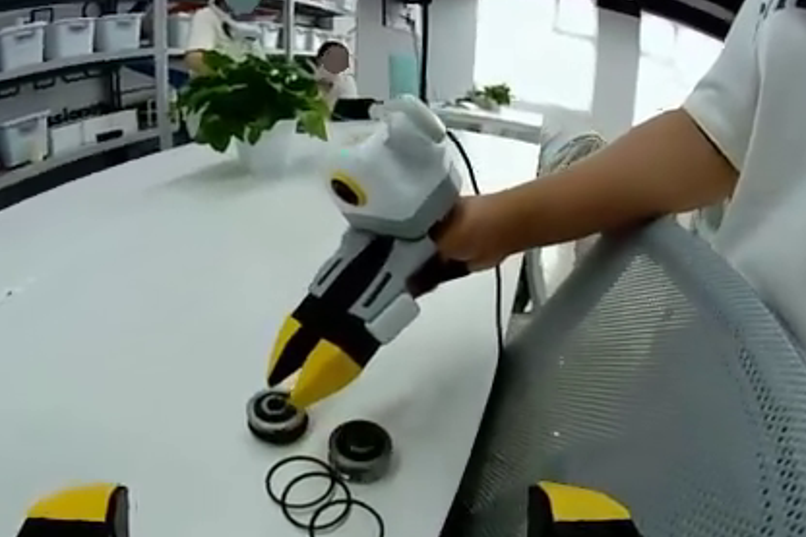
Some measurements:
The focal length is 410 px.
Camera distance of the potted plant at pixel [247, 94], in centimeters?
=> Around 79.7 cm
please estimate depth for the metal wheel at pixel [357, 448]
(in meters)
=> Around 0.253 m
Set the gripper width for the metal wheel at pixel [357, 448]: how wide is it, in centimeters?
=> Around 4.1 cm
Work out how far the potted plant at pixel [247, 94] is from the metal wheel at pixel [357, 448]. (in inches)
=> Around 31.7 in
